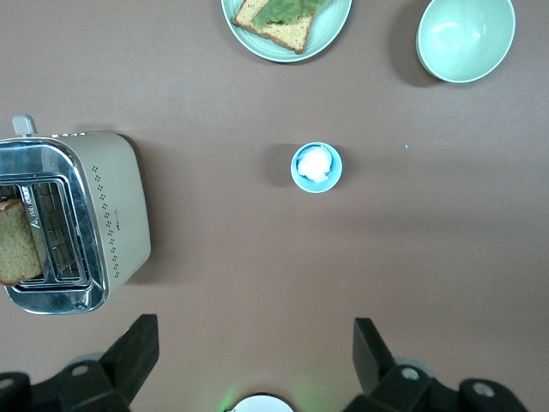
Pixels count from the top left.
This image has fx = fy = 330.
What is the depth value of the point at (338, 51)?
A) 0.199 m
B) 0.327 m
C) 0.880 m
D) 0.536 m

D

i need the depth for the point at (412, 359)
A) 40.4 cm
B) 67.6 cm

B

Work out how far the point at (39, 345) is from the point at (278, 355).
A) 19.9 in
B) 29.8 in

A

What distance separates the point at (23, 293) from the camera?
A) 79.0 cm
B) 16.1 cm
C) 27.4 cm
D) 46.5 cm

D

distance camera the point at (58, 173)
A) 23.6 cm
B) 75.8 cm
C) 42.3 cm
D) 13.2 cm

C

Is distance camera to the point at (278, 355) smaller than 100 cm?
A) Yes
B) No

A

